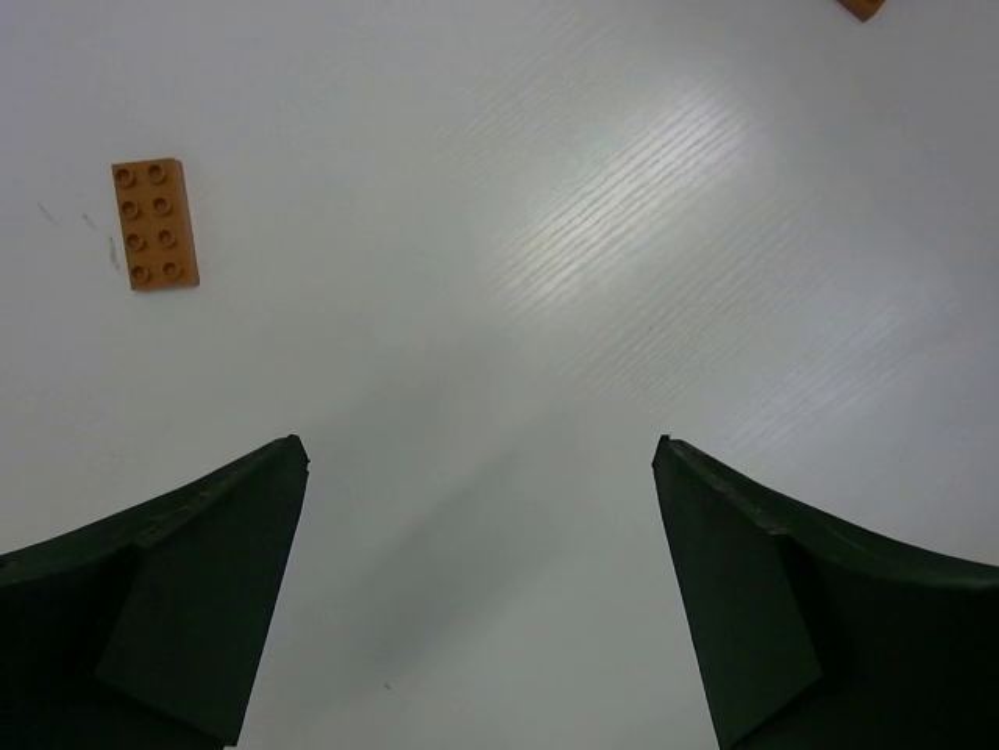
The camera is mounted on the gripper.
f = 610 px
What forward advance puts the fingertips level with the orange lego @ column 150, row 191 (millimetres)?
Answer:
Still 187 millimetres.
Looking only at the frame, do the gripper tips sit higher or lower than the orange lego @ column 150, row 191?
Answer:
The gripper tips are lower in the frame.
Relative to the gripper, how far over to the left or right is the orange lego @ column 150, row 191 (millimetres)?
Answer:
170 millimetres left, approximately.
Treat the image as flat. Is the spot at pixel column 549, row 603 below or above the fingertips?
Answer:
The spot at pixel column 549, row 603 appears below the fingertips in the image.
